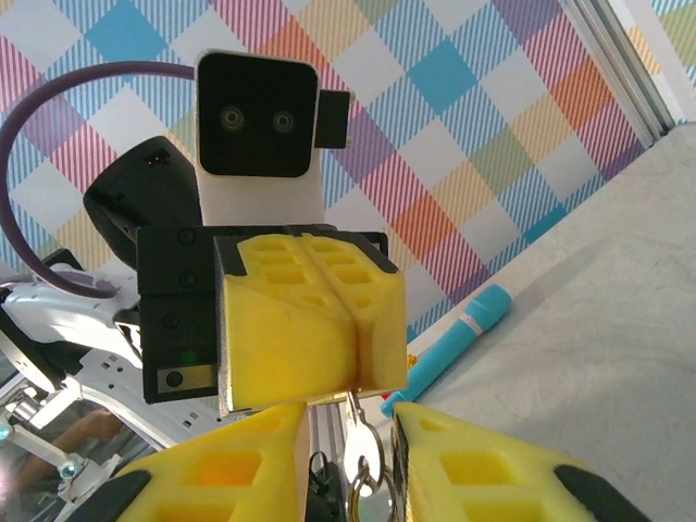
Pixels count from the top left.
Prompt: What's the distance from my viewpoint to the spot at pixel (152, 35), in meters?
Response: 0.64 meters

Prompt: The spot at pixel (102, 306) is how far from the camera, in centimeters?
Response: 32 centimeters

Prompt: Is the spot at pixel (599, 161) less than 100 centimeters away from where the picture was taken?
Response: yes

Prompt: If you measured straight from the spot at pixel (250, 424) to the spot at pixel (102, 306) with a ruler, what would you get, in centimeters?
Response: 29 centimeters

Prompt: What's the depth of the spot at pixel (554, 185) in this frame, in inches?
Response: 30 inches

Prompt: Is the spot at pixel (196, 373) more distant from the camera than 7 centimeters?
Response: yes

